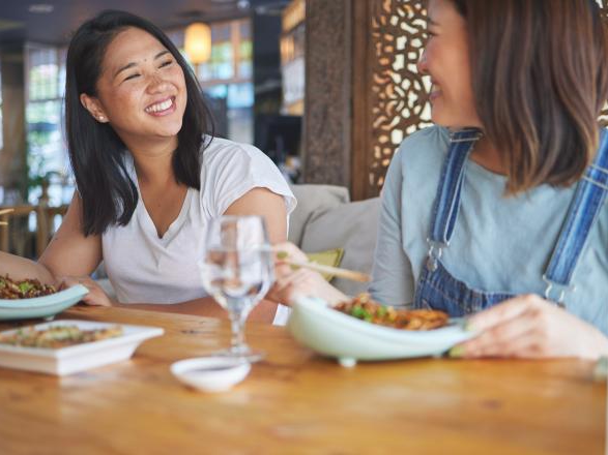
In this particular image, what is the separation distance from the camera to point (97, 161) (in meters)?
2.48

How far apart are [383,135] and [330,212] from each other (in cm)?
53

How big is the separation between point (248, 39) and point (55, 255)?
9008 mm

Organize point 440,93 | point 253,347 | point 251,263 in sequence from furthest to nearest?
point 440,93
point 253,347
point 251,263

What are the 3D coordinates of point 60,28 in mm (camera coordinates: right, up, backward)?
(-3412, 2795, -11217)

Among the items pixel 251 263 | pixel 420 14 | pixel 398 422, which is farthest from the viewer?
pixel 420 14

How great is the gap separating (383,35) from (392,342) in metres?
3.01

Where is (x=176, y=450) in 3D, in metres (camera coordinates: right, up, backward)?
(-0.13, -0.23, -0.82)

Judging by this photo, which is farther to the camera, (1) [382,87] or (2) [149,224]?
(1) [382,87]

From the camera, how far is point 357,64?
3998 mm

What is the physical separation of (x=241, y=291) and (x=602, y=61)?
872 millimetres

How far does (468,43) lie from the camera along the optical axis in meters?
1.51

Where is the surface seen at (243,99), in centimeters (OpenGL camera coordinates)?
(-84, 178, -1117)

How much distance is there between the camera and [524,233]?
1564 millimetres

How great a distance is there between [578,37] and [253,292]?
0.81m

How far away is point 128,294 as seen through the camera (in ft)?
7.87

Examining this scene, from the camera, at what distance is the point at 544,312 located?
1.15 m

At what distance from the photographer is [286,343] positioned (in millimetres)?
1326

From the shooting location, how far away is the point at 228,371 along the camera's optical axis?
1.02 m

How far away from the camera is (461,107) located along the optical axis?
1.56 meters

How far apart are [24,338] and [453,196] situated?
89 cm

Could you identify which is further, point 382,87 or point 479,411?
point 382,87

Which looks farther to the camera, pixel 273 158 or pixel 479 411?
pixel 273 158
